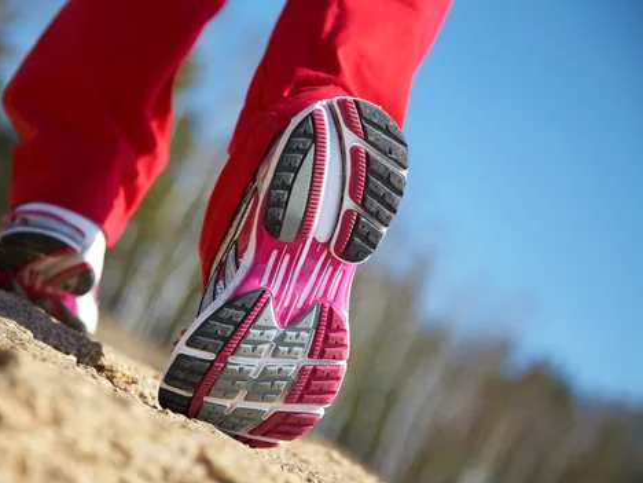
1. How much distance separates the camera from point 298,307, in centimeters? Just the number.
76.8
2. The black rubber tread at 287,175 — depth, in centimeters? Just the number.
76.2
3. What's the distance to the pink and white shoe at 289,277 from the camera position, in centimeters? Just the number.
77.1
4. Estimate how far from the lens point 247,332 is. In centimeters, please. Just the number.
74.8
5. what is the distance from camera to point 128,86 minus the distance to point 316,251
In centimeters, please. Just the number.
21.8
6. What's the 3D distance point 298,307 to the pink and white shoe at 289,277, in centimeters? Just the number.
2.3
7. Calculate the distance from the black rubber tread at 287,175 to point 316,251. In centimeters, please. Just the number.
5.9
